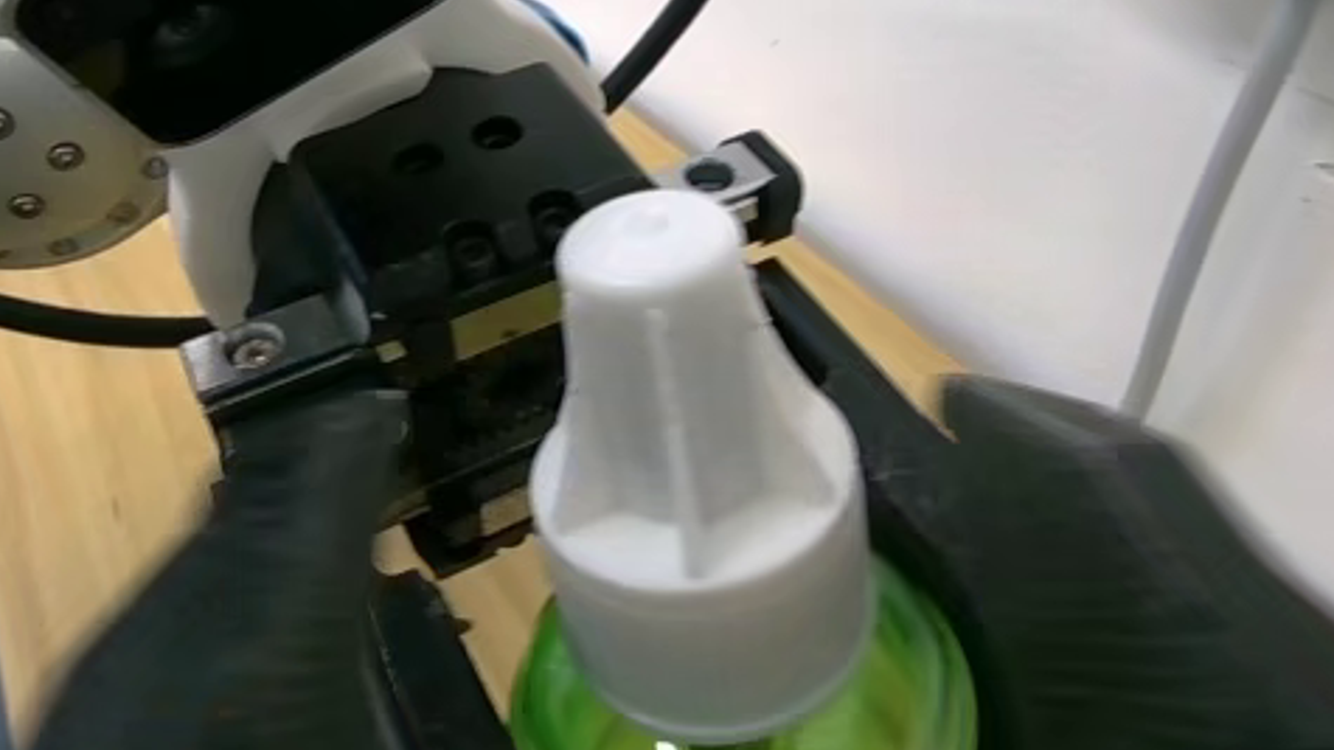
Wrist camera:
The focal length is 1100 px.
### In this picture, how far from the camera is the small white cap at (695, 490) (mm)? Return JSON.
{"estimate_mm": 82}

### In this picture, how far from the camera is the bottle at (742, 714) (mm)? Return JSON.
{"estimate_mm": 88}

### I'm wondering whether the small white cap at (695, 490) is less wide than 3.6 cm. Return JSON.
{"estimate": true}

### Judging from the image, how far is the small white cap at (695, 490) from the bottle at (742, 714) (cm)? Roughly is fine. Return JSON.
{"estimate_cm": 2}

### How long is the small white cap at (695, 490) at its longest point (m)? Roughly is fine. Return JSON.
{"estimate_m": 0.04}

